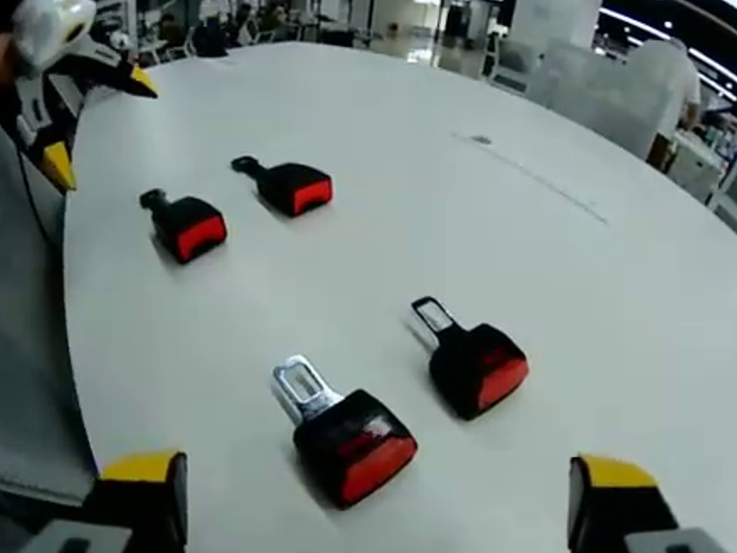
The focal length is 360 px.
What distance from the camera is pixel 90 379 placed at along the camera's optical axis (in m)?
0.178

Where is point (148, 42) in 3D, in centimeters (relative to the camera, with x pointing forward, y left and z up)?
(314.4, 273.2, 304.6)

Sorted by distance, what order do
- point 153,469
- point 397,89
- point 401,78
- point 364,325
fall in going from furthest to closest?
point 401,78
point 397,89
point 364,325
point 153,469

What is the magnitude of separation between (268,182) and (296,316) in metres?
0.160

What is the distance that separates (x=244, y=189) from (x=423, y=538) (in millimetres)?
355

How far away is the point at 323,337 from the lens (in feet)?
0.750

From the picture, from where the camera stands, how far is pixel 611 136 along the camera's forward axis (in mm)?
830

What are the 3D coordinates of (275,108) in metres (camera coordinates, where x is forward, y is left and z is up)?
(0.597, 0.171, 0.317)

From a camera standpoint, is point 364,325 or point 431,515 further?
point 364,325

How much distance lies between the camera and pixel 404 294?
265 millimetres

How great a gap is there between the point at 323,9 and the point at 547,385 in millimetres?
5829

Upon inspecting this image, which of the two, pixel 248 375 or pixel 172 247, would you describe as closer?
pixel 248 375

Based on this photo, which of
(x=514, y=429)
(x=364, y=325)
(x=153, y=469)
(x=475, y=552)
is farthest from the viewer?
(x=364, y=325)

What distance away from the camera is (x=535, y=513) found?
149mm

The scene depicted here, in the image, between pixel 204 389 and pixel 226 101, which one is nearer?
pixel 204 389

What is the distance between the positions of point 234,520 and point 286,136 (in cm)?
48.0

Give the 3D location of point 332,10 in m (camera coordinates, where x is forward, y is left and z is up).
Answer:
(4.279, 0.520, 4.052)

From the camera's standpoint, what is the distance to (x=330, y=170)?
0.407m

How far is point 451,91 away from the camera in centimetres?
85.3

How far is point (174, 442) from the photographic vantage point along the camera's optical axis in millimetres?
161

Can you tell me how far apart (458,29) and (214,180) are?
564.0 centimetres

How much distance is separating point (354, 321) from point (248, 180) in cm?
23.4

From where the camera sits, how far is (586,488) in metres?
0.073
